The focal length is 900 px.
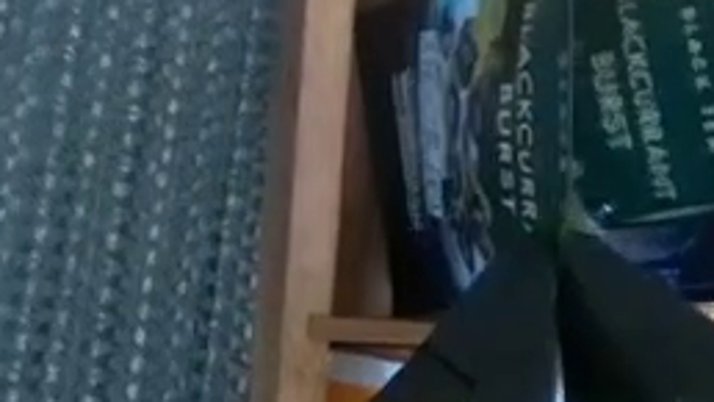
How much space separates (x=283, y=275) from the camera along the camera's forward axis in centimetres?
14.8

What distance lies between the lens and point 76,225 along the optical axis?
0.602 ft

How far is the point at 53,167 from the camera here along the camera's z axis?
184 millimetres

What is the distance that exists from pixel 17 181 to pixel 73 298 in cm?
2.5

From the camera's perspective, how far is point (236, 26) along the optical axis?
0.639ft

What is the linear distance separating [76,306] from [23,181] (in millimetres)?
26

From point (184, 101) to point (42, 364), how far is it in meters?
0.058

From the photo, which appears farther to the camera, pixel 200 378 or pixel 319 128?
pixel 200 378

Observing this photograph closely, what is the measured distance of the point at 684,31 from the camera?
134 millimetres

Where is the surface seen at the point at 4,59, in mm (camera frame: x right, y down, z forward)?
(-69, -28, 184)

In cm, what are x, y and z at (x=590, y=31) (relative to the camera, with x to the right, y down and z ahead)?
(3.8, -2.8, 14.4)

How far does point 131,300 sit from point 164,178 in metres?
0.025

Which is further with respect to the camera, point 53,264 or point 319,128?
point 53,264

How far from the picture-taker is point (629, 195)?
13.9cm

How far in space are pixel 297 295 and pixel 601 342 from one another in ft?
0.240

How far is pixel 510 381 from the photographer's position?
0.228ft

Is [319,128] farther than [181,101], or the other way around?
[181,101]

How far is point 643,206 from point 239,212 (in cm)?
8.6

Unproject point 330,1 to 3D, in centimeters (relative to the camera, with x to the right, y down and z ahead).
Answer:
(-0.4, -3.3, 14.8)

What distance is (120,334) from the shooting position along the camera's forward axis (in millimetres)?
183

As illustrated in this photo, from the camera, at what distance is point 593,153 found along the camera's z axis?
14.3cm
